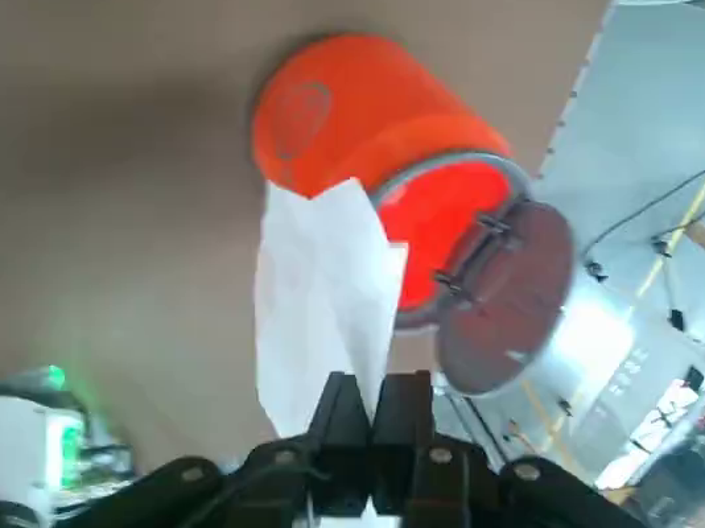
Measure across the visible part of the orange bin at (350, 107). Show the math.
True size ≈ 20.3 cm
Opposite edges: (286, 61), (462, 237)
Size in pixels = √((462 − 286)² + (237 − 61)²) = 249 px
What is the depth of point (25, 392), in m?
0.530
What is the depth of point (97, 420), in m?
0.596
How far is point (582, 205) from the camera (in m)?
2.101
